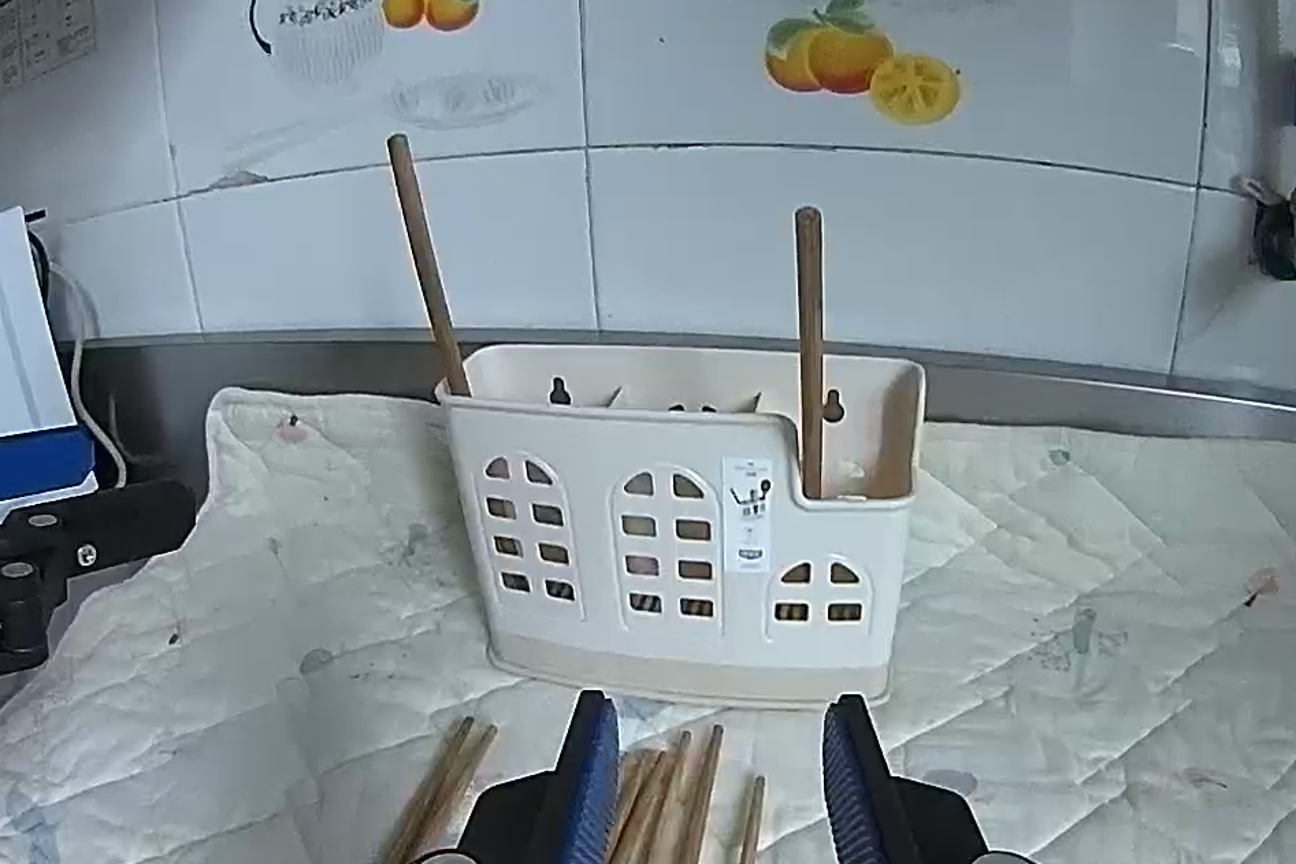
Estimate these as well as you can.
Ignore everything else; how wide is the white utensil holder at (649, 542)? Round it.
About 19 centimetres, judging by the image.
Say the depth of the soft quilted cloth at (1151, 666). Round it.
Roughly 38 centimetres.
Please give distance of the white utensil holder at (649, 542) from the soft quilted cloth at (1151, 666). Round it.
~26 centimetres
